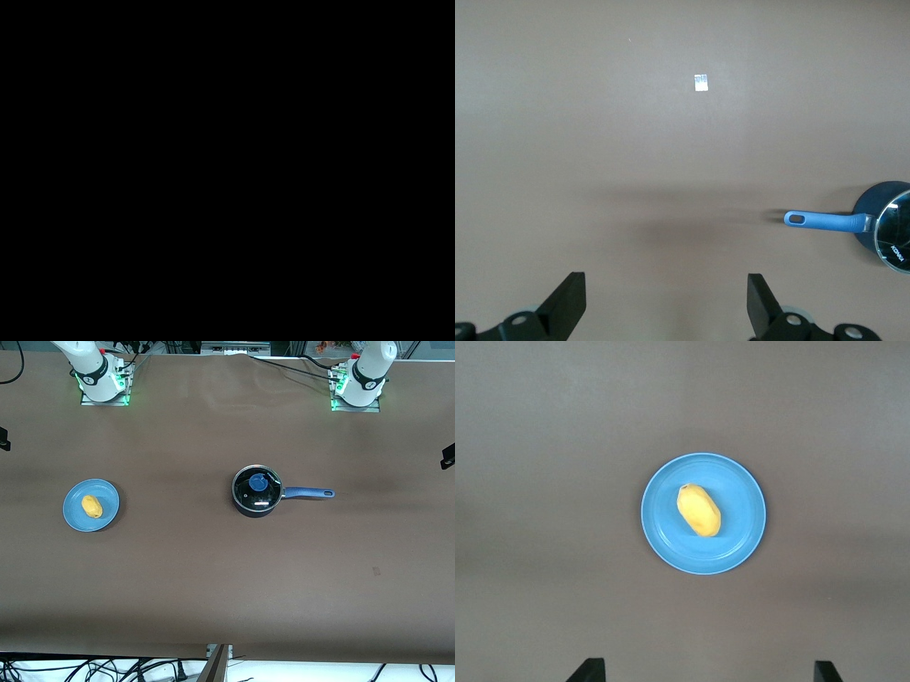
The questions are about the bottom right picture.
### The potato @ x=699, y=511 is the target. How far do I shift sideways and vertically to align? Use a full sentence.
For the TCP to aim directly at the potato @ x=699, y=511, the required in-plane correction is 4.0 cm left and 5.9 cm up.

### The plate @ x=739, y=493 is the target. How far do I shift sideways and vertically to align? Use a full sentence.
For the TCP to aim directly at the plate @ x=739, y=493, the required in-plane correction is 2.0 cm right and 8.5 cm up.

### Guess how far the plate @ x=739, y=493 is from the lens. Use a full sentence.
The plate @ x=739, y=493 has a depth from the camera of 56.7 cm.

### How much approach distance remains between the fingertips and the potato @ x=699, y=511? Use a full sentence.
Along where the gripper points, the separation between its tips and the potato @ x=699, y=511 is 37.5 cm.

